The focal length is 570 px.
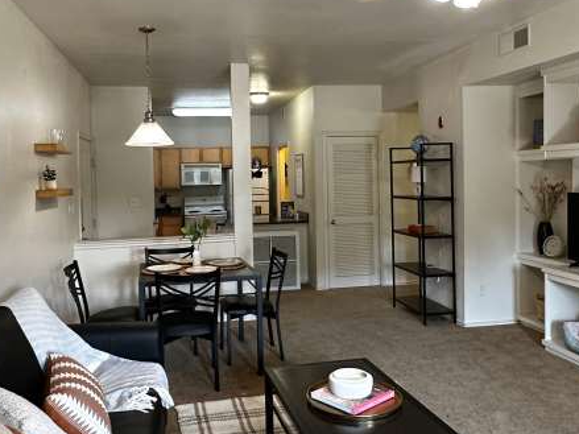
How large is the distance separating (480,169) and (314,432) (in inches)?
149

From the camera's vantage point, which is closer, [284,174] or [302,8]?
[302,8]

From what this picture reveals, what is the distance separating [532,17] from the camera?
13.8 feet

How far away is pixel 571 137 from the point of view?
15.2ft

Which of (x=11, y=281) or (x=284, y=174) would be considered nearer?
(x=11, y=281)

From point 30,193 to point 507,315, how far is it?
4.33m

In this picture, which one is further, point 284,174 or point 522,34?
point 284,174

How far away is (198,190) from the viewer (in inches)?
378

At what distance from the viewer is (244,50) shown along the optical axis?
4957mm

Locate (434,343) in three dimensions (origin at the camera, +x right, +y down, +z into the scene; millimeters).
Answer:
(1207, 1051, 4922)

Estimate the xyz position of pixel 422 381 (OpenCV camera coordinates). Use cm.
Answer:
(90, 112, 403)

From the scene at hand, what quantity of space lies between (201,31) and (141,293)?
202cm

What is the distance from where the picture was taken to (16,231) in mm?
3478

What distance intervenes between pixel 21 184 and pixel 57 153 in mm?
594

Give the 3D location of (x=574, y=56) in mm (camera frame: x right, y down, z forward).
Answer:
(1967, -1125, 4008)

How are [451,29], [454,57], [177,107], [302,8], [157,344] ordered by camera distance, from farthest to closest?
[177,107] → [454,57] → [451,29] → [302,8] → [157,344]

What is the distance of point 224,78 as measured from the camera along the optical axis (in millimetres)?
6204

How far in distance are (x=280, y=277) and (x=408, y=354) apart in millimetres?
1180

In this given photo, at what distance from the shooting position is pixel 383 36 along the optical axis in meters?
4.64

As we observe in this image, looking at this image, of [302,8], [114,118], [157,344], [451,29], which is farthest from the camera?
[114,118]

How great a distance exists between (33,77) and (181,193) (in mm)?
5810

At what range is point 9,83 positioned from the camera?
335 cm

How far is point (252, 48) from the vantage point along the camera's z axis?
16.0 feet
